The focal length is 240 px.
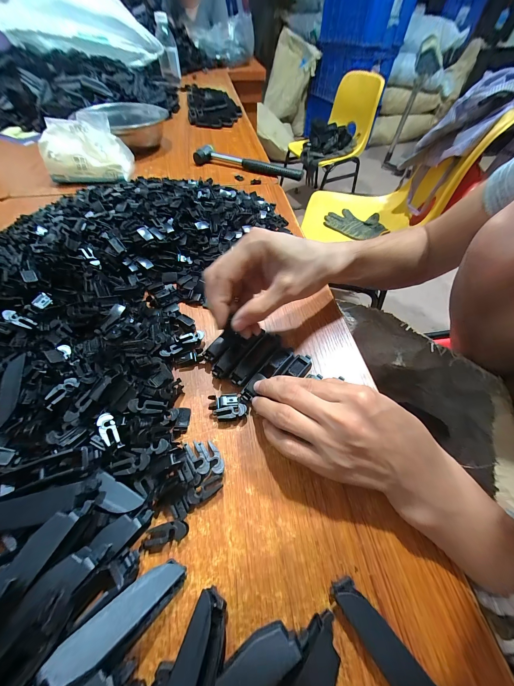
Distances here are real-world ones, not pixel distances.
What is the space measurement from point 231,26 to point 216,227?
1718mm

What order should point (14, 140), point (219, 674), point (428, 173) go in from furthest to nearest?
1. point (428, 173)
2. point (14, 140)
3. point (219, 674)

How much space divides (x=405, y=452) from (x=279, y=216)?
382 millimetres

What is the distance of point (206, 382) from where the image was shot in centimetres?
23.3

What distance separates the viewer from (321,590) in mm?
154

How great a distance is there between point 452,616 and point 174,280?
37.5 cm

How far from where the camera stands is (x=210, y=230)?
0.337 meters

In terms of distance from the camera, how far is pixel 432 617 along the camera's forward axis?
5.81 inches

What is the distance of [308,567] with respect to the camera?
6.30 inches

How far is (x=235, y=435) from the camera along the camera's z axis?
205 mm

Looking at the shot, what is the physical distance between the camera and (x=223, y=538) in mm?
168

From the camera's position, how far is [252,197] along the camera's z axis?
1.321 feet

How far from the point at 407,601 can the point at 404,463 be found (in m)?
0.089

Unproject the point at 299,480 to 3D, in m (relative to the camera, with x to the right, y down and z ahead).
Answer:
(0.034, 0.109, 0.187)

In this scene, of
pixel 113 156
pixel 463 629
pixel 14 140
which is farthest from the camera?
pixel 14 140

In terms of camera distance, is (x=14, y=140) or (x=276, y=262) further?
(x=14, y=140)

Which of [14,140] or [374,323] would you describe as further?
[14,140]

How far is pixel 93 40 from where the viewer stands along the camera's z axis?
2.415 feet

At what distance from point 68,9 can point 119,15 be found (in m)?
0.152

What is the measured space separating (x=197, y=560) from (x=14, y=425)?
6.68 inches

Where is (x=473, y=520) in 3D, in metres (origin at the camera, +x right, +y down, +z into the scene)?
(0.134, 0.109, 0.145)

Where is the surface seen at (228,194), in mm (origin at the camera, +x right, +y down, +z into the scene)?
(-48, -250, 398)
